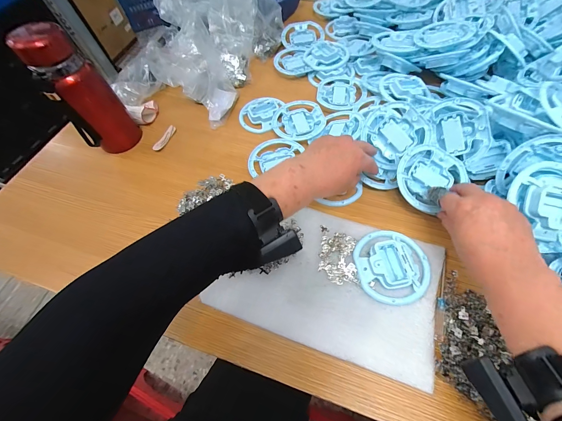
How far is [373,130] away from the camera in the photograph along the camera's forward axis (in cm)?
43.9

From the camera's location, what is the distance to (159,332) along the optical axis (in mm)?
273

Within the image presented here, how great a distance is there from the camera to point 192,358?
42.42 inches

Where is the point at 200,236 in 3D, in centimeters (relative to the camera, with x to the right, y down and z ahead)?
(-8.6, 2.8, 28.6)

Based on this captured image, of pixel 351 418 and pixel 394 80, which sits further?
pixel 351 418

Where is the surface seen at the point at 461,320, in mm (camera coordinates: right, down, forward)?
(231, 140, 329)

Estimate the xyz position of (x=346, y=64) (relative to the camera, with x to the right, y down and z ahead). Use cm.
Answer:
(15.2, -33.9, 59.7)

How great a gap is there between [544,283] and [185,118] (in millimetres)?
658

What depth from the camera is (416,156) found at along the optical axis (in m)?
0.407

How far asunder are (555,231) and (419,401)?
0.902 feet

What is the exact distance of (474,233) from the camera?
0.942ft

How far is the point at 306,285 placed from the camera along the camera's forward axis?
14.60 inches

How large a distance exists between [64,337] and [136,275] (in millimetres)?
68

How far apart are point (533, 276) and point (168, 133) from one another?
62.3 cm

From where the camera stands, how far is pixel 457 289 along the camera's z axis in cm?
35.3

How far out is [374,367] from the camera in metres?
0.317

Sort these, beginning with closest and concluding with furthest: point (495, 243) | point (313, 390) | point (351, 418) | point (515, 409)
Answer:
point (515, 409) < point (495, 243) < point (313, 390) < point (351, 418)

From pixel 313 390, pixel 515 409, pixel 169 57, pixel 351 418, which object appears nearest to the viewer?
pixel 515 409

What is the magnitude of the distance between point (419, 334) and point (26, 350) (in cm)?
38.7

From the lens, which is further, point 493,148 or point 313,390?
point 493,148

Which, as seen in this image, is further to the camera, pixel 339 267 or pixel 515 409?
pixel 339 267

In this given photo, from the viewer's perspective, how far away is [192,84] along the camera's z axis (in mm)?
523

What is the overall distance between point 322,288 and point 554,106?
1.446 ft
